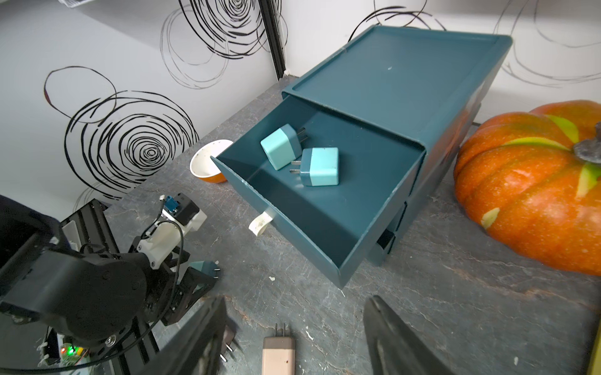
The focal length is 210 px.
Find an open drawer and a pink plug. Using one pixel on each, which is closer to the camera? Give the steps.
Open drawer: pixel (325, 233), depth ~ 22.4 cm
Pink plug: pixel (278, 356), depth ~ 27.2 cm
Compare the depths: 22.4 < 27.2
Answer: open drawer
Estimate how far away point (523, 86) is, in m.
0.414
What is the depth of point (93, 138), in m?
0.532
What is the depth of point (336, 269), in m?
0.140
